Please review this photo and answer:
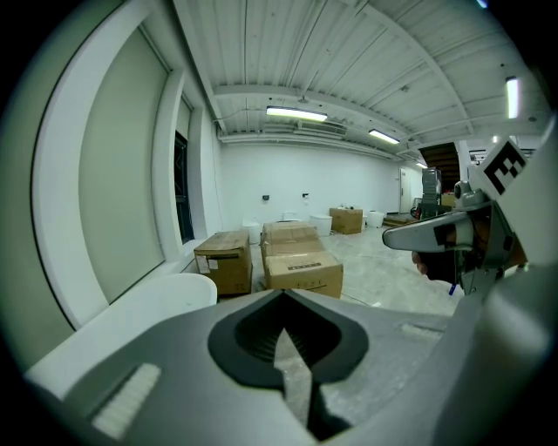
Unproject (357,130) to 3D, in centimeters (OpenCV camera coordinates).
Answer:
(198.5, -253.6, 274.2)

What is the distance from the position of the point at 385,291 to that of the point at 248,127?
4.03 m

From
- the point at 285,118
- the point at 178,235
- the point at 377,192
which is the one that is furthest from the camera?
the point at 377,192

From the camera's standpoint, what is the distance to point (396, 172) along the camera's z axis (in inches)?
165.06

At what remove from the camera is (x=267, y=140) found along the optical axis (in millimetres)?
2990

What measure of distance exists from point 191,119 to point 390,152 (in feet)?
19.12

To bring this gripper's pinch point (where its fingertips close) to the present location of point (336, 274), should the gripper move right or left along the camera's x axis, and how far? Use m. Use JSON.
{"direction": "right", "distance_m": 0.394}

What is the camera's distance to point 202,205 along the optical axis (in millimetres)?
1776

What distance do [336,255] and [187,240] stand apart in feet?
7.56

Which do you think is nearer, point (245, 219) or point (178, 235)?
point (178, 235)

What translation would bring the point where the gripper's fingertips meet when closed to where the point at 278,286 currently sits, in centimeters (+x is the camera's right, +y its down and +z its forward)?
(-2.5, 33.4, 71.0)

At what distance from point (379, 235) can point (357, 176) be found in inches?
80.58

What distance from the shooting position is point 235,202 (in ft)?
10.28

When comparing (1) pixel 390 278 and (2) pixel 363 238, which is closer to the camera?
(1) pixel 390 278

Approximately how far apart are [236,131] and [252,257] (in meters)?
3.14

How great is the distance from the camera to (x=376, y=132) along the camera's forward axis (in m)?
2.28

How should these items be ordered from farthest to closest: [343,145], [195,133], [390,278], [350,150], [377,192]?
[377,192]
[350,150]
[343,145]
[195,133]
[390,278]

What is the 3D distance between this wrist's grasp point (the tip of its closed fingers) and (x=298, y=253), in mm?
1061

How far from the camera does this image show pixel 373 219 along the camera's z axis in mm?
3832

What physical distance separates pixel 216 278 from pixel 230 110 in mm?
2960

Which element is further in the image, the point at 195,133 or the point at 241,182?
the point at 241,182

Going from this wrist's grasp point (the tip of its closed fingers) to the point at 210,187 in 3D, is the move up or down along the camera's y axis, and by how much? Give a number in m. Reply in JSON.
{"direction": "up", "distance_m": 0.732}

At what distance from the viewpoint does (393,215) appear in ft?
14.25

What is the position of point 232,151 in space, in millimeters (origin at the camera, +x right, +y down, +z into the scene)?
(-1204, -1870, 2904)

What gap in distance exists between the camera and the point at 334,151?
3.48 m

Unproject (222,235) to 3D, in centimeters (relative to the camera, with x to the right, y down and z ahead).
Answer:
(-70.4, 10.8, 152.0)

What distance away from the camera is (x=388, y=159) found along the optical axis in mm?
4013
